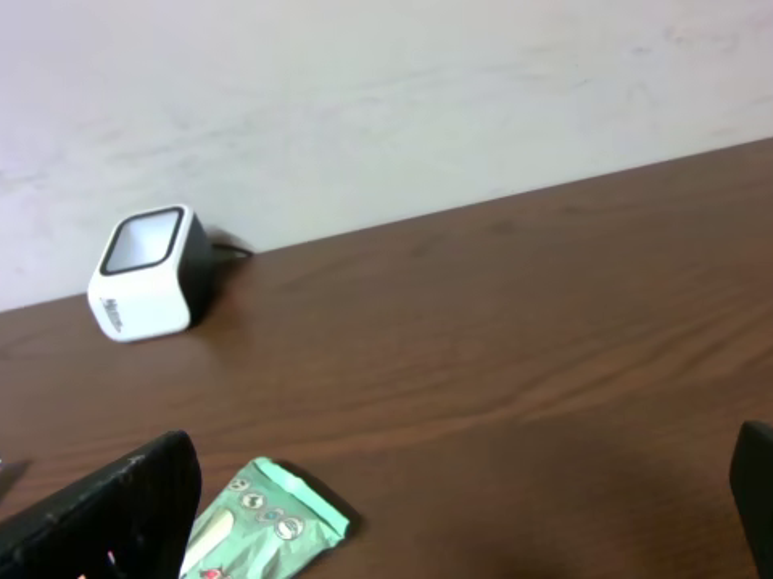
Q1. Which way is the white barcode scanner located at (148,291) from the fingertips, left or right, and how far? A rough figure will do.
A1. Left 27 centimetres

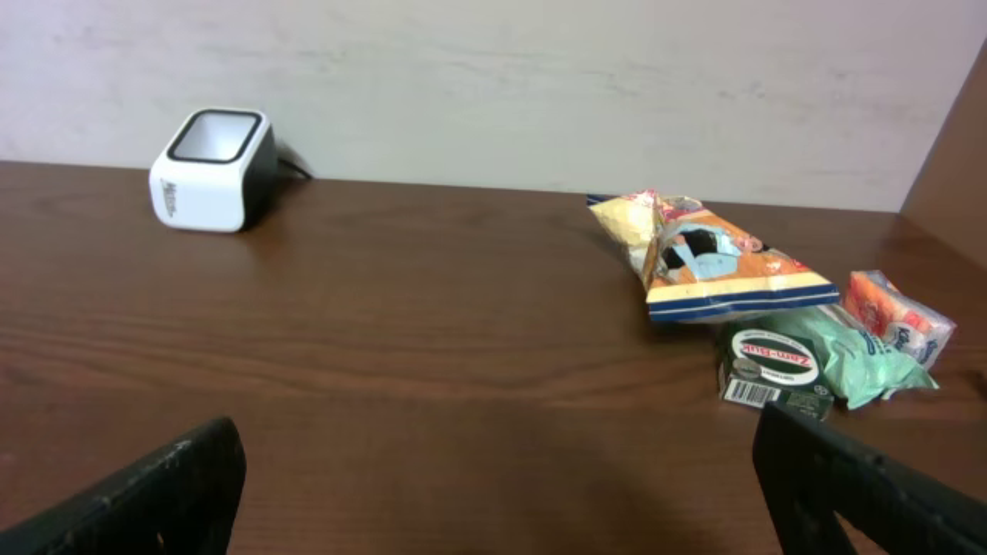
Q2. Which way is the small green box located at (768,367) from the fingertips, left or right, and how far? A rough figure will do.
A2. Right 19 centimetres

